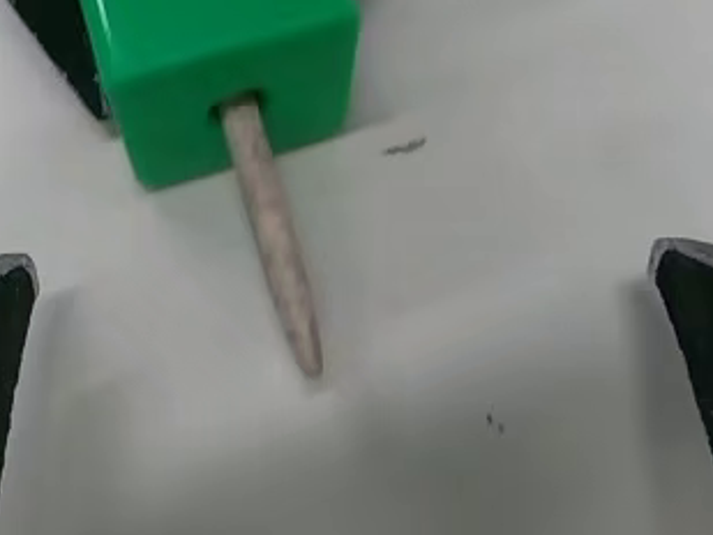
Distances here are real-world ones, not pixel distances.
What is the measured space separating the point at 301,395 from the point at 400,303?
1.7 centimetres

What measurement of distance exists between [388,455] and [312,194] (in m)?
0.04

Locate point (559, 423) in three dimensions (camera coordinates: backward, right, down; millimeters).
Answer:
(-113, 24, 19)

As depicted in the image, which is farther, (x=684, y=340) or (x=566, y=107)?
(x=566, y=107)

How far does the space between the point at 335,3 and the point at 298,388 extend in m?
0.05

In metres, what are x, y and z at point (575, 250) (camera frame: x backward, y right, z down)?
(-0.120, 0.028, -0.002)

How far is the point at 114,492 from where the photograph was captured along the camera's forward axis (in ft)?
0.35

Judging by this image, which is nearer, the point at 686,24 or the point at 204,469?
the point at 204,469

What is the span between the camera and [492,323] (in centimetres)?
11.6

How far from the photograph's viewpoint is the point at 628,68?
0.426ft

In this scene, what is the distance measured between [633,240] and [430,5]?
43 mm

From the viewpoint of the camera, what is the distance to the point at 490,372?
114 millimetres

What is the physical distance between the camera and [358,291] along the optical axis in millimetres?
117

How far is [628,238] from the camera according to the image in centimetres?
12.1

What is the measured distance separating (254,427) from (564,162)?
54 mm

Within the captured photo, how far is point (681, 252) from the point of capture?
0.337ft

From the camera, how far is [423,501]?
10.9 cm

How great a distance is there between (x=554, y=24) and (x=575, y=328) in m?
0.04

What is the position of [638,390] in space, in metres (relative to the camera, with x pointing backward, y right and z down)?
(-0.115, 0.034, 0.015)

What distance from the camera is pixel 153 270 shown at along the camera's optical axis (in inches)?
4.55
